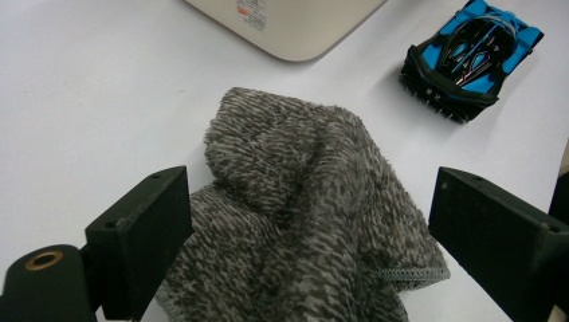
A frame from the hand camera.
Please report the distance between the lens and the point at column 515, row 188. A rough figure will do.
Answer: 8 inches
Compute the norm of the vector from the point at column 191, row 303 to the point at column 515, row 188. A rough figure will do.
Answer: 8 inches
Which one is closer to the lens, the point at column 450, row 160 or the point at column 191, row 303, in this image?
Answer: the point at column 191, row 303
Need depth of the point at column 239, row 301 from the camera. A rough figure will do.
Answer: 5 inches
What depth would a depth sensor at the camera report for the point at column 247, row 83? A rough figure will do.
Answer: 9 inches
